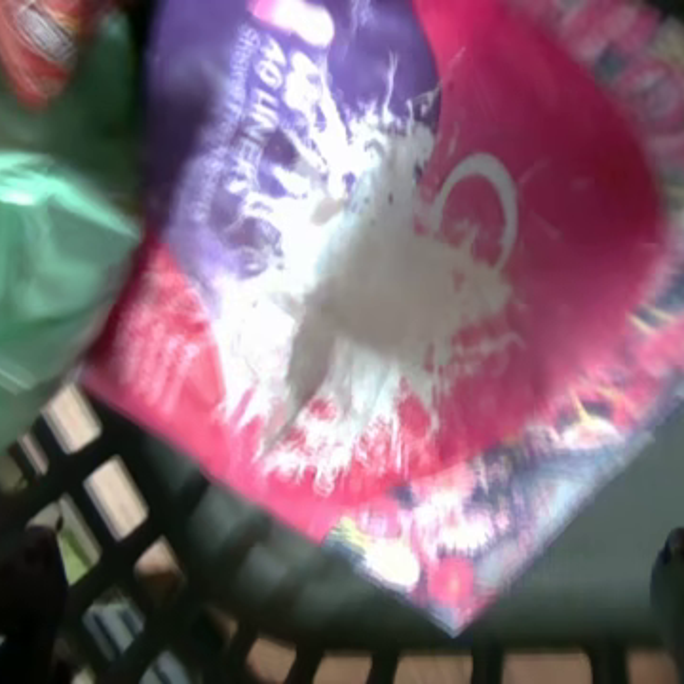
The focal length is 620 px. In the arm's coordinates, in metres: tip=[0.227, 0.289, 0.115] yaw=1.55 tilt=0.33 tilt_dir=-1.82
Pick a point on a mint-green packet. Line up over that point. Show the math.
Mint-green packet: pixel (19, 227)
Going straight down, the gripper lands at: (456, 348)
Error right in the picture ≈ -0.081 m
Error up in the picture ≈ 0.041 m
Picture right, in the arm's axes = (cos(yaw), sin(yaw)) = (cos(1.55), sin(1.55)) = (0.021, 1.000)
Picture up, in the arm's axes = (-sin(yaw), cos(yaw)) = (-1.000, 0.021)
Move = error right × picture right + error up × picture up = -0.081 × (0.021, 1.000) + 0.041 × (-1.000, 0.021) = (-0.043, -0.080) m
Goal = tip + move = (0.227, 0.289) + (-0.043, -0.080) = (0.184, 0.209) m
Length of the move = √((-0.043)² + (-0.080)²) = 0.091 m
Lined up before the move (within 0.02 m)? 0.091 ≥ 0.02, so no
